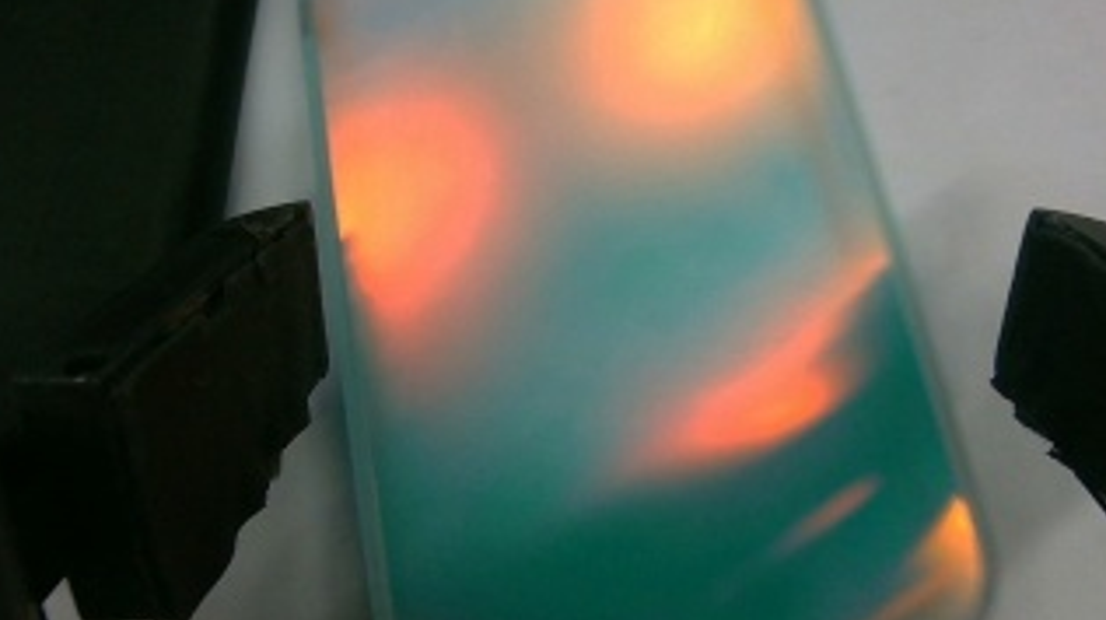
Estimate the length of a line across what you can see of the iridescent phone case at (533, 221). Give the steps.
Real size: about 8.0 cm
Edges: (342, 241), (878, 186)
Size in the image = sqrt((878 - 342)^2 + (241 - 186)^2) = 539 px
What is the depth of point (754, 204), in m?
0.113
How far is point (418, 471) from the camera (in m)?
0.100
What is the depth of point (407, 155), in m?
0.113
